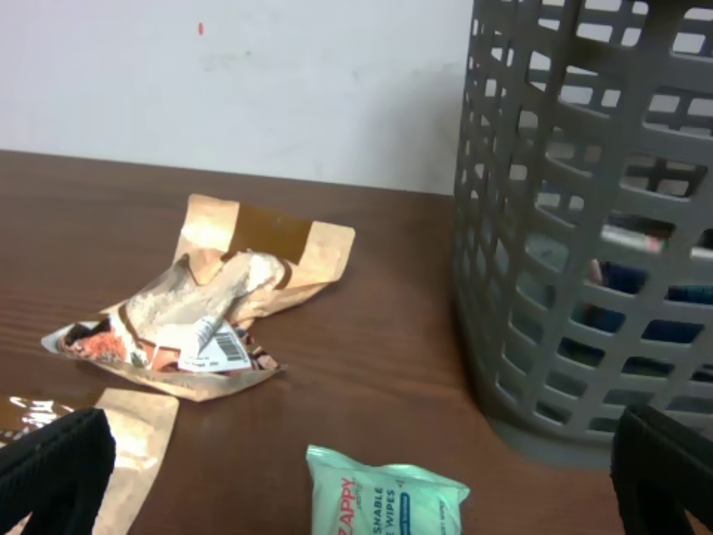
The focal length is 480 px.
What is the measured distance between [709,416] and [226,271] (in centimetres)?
30.8

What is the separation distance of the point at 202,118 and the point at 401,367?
0.408 meters

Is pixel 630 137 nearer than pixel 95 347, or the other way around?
pixel 630 137

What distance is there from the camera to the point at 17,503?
7.0 centimetres

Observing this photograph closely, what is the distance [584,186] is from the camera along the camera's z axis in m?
0.181

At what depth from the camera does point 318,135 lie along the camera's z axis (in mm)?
585

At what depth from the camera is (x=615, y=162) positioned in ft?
0.550

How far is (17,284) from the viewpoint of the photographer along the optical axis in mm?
382

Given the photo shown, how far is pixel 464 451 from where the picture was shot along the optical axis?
0.959 feet

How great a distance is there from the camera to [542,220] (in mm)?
207

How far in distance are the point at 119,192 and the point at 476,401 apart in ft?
1.465

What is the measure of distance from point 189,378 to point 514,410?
0.190m

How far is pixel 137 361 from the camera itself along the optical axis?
0.940 ft

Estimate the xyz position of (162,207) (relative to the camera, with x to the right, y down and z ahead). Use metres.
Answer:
(-0.212, -0.066, 0.518)

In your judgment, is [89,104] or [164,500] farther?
[89,104]

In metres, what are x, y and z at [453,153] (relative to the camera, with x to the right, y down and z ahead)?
(0.117, -0.138, 0.588)

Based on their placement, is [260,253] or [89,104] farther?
[89,104]

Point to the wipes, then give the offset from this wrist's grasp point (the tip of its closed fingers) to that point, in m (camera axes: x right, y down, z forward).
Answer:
(383, 498), offset (0.017, 0.074, 0.130)
